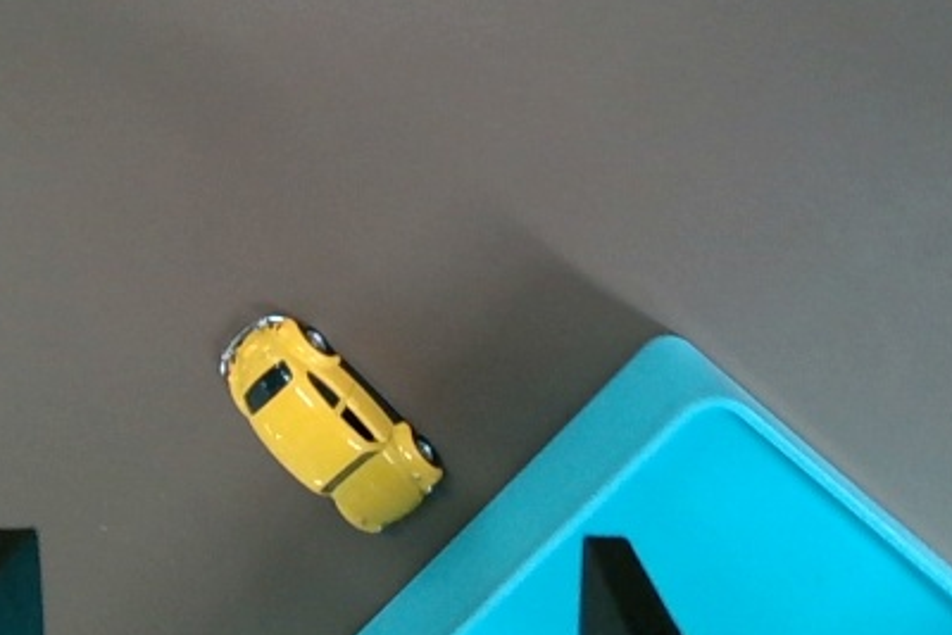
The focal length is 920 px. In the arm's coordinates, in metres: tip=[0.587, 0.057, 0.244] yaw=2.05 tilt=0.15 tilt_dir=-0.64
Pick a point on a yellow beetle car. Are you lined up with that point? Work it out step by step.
Yellow beetle car: pixel (334, 431)
Spot straight below the gripper: (422, 257)
Offset right in the image ≈ -0.034 m
Offset up in the image ≈ -0.068 m
Image right, in the arm's axes = (cos(yaw), sin(yaw)) = (cos(2.05), sin(2.05)) = (-0.461, 0.887)
Image up, in the arm's axes = (-sin(yaw), cos(yaw)) = (-0.887, -0.461)
Move = offset right * image right + offset up * image up = -0.034 * (-0.461, 0.887) + (-0.068) * (-0.887, -0.461) = (0.076, 0.001) m
Goal = tip + move = (0.587, 0.057) + (0.076, 0.001) = (0.663, 0.058) m
Length of the move = sqrt(0.076^2 + 0.001^2) = 0.076 m
Lined up (within 0.02 m)? 0.076 >= 0.02, so no
